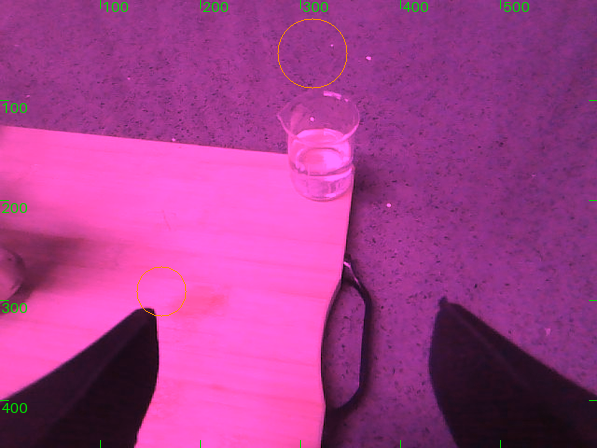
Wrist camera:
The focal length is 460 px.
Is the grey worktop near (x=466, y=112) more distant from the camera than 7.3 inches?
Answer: Yes
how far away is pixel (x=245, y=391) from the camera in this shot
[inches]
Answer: 9.6
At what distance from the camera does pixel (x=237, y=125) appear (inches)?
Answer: 15.7
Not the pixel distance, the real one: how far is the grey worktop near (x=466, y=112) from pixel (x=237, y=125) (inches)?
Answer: 7.9
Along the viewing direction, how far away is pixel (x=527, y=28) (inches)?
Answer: 18.5
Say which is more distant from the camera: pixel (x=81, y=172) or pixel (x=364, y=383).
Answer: pixel (x=81, y=172)
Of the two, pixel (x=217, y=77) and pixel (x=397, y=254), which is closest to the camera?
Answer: pixel (x=397, y=254)
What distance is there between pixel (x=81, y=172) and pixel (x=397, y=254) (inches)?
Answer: 9.5
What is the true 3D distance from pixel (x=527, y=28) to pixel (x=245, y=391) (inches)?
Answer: 17.6
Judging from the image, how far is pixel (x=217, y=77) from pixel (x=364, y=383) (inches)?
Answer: 12.4
